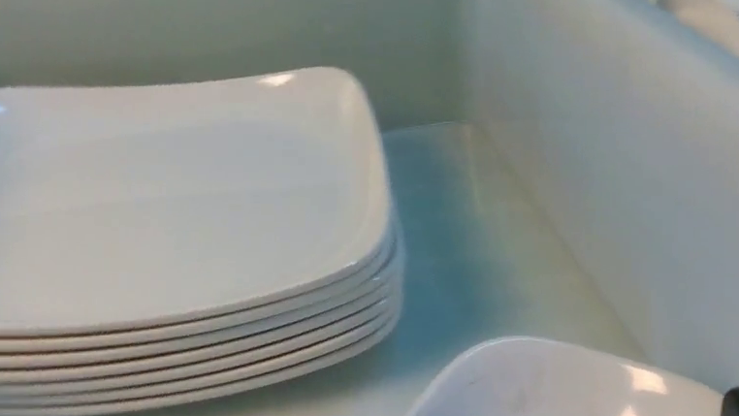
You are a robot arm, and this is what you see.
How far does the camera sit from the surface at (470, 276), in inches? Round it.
About 18 in
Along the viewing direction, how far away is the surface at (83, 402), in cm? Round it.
About 36 cm
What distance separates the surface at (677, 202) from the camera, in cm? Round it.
About 35 cm
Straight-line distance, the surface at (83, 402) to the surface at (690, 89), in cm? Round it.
About 27 cm
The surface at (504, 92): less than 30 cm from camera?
No
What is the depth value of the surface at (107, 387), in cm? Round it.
About 36 cm
